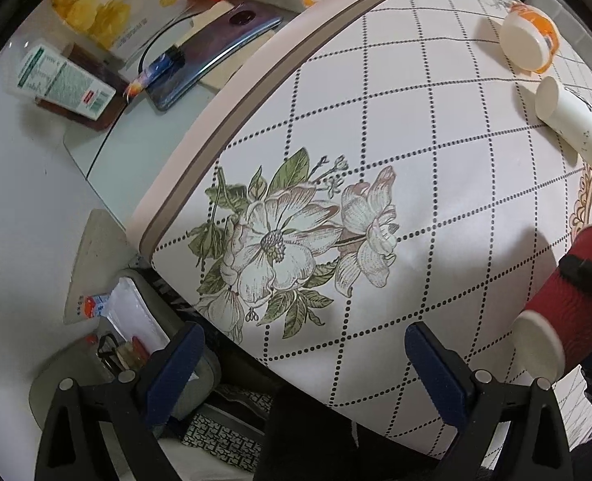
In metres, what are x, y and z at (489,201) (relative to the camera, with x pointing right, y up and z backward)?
(0.160, 0.034, -0.160)

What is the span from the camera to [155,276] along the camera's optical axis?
24.49 inches

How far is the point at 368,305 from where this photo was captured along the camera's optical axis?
17.6cm

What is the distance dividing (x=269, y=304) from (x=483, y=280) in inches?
6.93

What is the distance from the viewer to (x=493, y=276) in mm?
159

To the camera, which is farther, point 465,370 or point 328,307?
point 328,307

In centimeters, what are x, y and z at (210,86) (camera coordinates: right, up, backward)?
(-8.4, 15.1, -20.1)

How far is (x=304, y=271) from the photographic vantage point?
0.602 feet

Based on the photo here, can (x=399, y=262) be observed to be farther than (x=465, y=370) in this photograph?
Yes

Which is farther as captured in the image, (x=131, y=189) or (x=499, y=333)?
(x=131, y=189)

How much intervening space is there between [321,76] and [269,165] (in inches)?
3.74

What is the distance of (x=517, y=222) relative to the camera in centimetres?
15.4

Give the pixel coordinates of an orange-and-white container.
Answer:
(530,35)

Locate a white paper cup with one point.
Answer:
(571, 121)

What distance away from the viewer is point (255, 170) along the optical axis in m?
0.191

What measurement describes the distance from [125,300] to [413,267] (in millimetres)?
648

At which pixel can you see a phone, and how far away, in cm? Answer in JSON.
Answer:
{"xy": [212, 56], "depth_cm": 19.5}

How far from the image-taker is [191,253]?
19.7 cm

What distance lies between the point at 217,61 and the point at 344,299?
25.3 cm

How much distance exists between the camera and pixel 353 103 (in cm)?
17.9

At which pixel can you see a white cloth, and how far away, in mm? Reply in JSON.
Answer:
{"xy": [383, 137], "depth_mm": 175}
